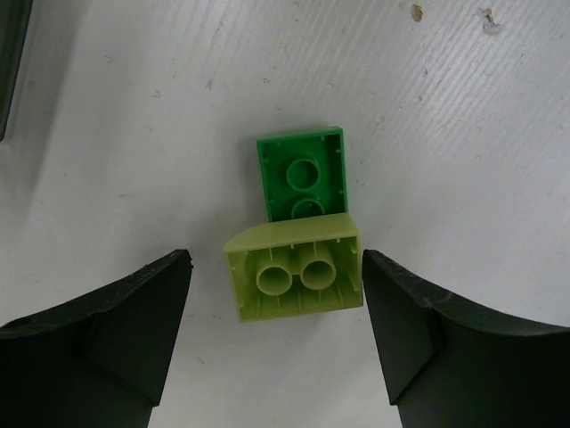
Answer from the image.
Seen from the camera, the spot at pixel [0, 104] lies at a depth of 4.9 inches.
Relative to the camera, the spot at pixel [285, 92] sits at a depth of 5.2 inches.
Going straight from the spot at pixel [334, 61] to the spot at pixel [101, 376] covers 4.8 inches.
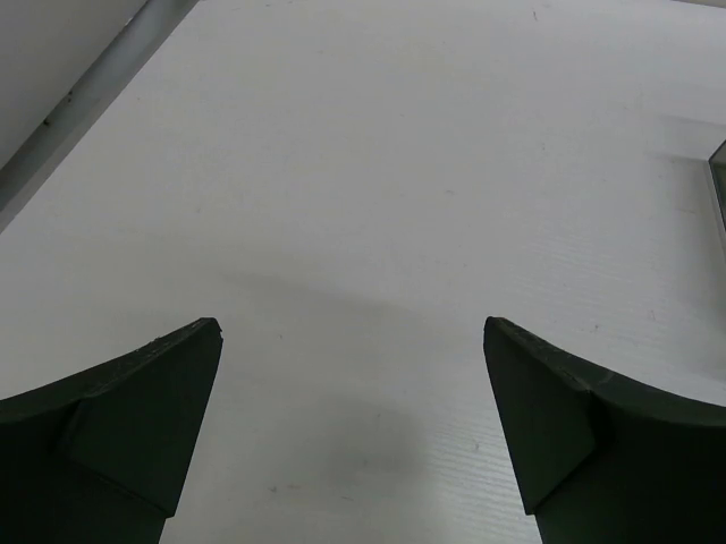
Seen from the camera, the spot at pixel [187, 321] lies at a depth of 8.9 inches.
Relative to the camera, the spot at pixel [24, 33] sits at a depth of 14.0 inches.
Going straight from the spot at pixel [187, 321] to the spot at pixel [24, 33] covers 12.3 inches.
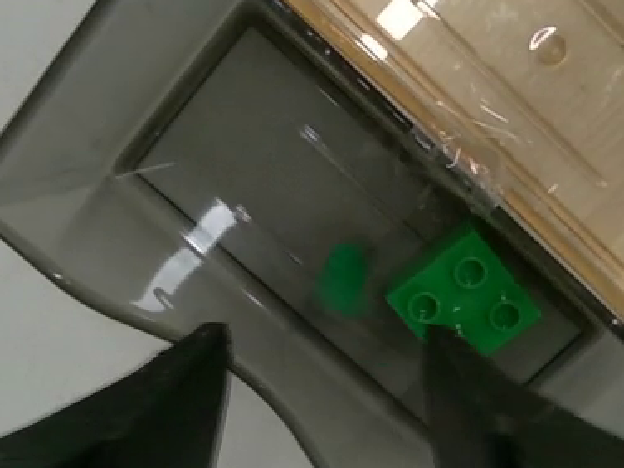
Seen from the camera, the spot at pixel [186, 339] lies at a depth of 5.3 inches.
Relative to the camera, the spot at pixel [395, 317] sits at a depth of 8.1 inches.
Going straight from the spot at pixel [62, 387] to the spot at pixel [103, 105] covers 4.4 inches.
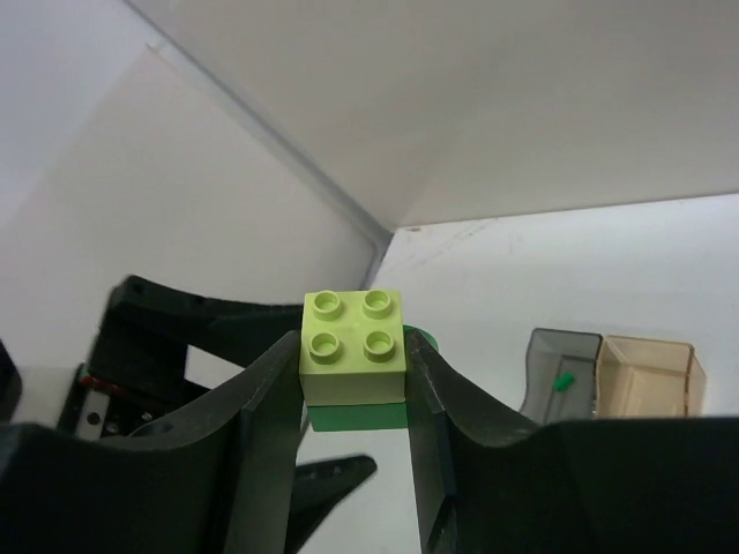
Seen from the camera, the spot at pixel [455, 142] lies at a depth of 25.1 inches.
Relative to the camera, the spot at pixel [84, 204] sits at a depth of 26.3 inches.
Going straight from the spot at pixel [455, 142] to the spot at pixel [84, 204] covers 21.6 inches.
